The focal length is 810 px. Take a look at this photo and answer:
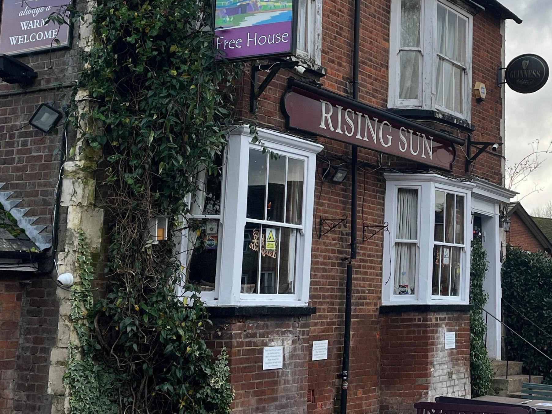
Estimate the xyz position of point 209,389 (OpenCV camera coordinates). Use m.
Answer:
(-0.64, 1.78, 8.09)

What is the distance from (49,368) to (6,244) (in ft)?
3.91

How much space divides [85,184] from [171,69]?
1.34 metres

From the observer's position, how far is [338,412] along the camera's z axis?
10264 millimetres

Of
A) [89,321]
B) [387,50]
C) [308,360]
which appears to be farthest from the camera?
[387,50]

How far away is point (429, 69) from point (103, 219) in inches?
229

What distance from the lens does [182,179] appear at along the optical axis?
815cm

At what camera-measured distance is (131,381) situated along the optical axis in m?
8.07

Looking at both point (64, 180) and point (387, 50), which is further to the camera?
point (387, 50)

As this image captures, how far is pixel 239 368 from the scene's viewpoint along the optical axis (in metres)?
8.39

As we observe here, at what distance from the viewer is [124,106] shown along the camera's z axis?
806cm

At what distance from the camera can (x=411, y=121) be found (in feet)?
36.7

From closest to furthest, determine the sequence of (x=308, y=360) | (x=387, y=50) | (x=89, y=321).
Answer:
1. (x=89, y=321)
2. (x=308, y=360)
3. (x=387, y=50)

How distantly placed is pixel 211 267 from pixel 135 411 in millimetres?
1645

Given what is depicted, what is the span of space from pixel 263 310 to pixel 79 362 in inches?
75.9

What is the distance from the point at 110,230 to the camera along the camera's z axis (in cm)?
814

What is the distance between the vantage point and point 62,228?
786 cm

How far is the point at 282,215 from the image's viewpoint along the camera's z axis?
930cm

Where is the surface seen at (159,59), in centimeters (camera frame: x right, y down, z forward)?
(-112, -144, 814)

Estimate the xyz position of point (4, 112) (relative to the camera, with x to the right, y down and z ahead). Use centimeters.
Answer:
(-270, -94, 861)

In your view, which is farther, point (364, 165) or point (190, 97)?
point (364, 165)

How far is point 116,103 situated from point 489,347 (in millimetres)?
8456

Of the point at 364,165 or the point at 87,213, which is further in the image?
the point at 364,165
